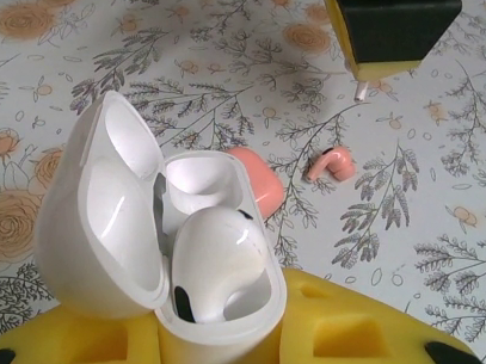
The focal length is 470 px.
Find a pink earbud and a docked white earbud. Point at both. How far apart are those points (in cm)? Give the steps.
Pink earbud: at (334, 159), depth ≈ 27.8 cm
Docked white earbud: at (221, 251), depth ≈ 7.0 cm
Gap in the image plane ≈ 7.3 cm
Depth gap = 27.8 - 7.0 = 20.8 cm
Total distance = sqrt(gap in the image plane^2 + depth gap^2) = sqrt(7.3^2 + 20.8^2) = 22.0 cm
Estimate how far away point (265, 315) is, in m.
0.068
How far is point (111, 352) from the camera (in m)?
0.068
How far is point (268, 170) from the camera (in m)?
0.258
